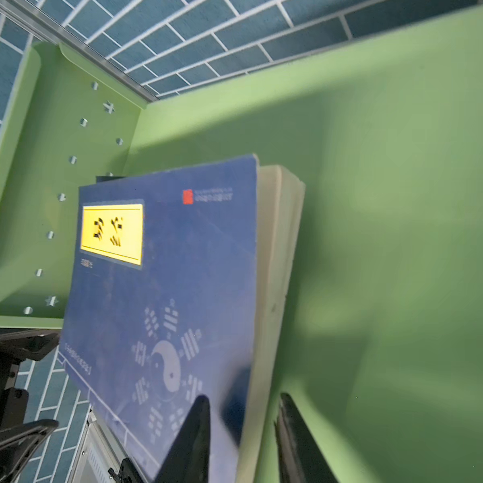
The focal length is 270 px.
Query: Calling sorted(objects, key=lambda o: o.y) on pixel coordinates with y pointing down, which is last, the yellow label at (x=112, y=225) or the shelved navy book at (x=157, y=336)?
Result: the shelved navy book
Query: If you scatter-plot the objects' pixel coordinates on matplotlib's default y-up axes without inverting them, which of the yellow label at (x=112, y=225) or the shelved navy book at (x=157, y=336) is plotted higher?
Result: the shelved navy book
